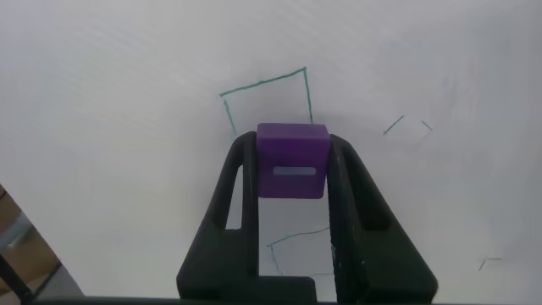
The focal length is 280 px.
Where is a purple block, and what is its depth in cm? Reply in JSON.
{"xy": [292, 144], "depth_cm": 10.7}
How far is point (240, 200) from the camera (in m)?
0.18
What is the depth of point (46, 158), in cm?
16.6
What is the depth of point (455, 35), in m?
0.13
